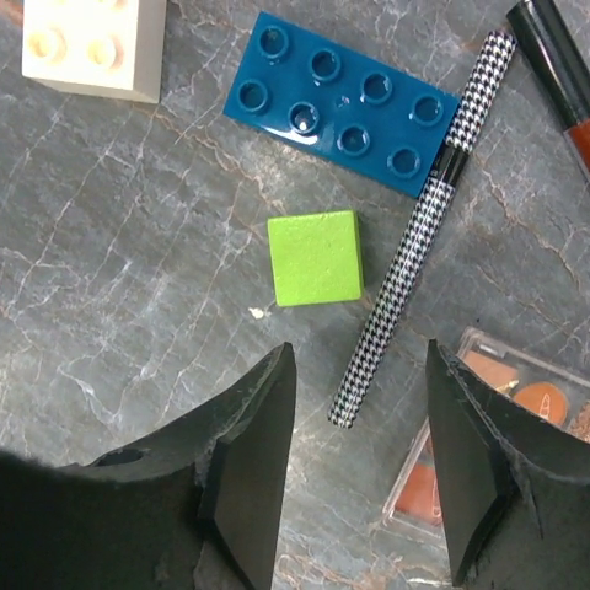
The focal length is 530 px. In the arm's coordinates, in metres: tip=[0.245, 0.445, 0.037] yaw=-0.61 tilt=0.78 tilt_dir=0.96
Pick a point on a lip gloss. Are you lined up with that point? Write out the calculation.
Lip gloss: at (547, 48)
Where the gripper would land if lowered straight down: (360, 341)
Offset right in the image ≈ 0.054 m
Offset up in the image ≈ 0.087 m
Image right, in the arm's axes = (cos(yaw), sin(yaw)) = (cos(-0.61), sin(-0.61)) = (0.820, -0.573)
Image up, in the arm's axes = (-sin(yaw), cos(yaw)) = (0.573, 0.820)
Move = offset right × image right + offset up × image up = 0.054 × (0.820, -0.573) + 0.087 × (0.573, 0.820) = (0.094, 0.040) m
New position = tip + move = (0.245, 0.445) + (0.094, 0.040) = (0.339, 0.485) m
Length of the move = √(0.094² + 0.040²) = 0.102 m
Lined up (within 0.02 m)? 0.102 ≥ 0.02, so no
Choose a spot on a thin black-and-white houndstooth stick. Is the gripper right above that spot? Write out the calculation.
Thin black-and-white houndstooth stick: at (497, 49)
Where the gripper would land if lowered straight down: (360, 341)
Offset right in the image ≈ 0.041 m
Offset up in the image ≈ 0.088 m
Image right, in the arm's axes = (cos(yaw), sin(yaw)) = (cos(-0.61), sin(-0.61)) = (0.820, -0.573)
Image up, in the arm's axes = (-sin(yaw), cos(yaw)) = (0.573, 0.820)
Move = offset right × image right + offset up × image up = 0.041 × (0.820, -0.573) + 0.088 × (0.573, 0.820) = (0.084, 0.049) m
New position = tip + move = (0.245, 0.445) + (0.084, 0.049) = (0.329, 0.494) m
Length of the move = √(0.084² + 0.049²) = 0.097 m
Lined up (within 0.02 m)? 0.097 ≥ 0.02, so no
